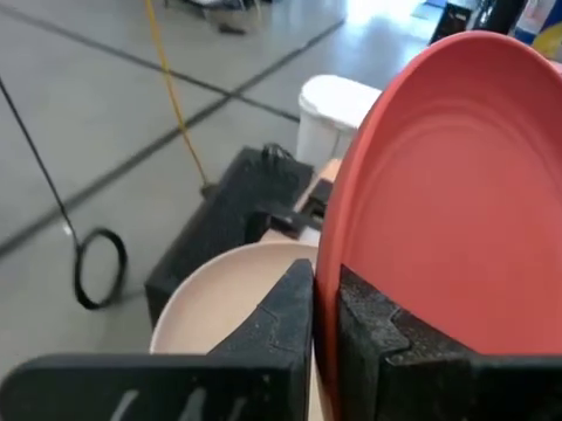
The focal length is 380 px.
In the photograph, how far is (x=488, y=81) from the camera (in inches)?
6.40

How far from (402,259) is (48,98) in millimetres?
2616

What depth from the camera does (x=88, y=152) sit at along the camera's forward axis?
6.353 feet

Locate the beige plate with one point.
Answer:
(218, 305)

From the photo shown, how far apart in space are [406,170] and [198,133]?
7.152 feet

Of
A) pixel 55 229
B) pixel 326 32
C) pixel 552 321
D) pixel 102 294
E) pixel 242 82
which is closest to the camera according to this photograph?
pixel 552 321

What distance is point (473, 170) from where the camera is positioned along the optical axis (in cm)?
16.6

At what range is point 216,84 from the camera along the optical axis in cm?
266.9

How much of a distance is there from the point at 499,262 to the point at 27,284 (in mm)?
1575

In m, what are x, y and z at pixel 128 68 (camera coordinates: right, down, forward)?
(-1.070, -0.996, 2.658)

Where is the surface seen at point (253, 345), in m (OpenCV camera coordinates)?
(-0.004, 0.021, 0.060)

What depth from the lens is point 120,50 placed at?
2835 millimetres

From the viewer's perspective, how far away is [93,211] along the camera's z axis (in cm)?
165.8

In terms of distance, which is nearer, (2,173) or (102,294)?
(102,294)

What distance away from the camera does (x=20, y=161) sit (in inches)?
71.08

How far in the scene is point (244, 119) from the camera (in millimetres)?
2401

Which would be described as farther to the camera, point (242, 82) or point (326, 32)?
point (326, 32)

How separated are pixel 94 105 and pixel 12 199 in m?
0.847
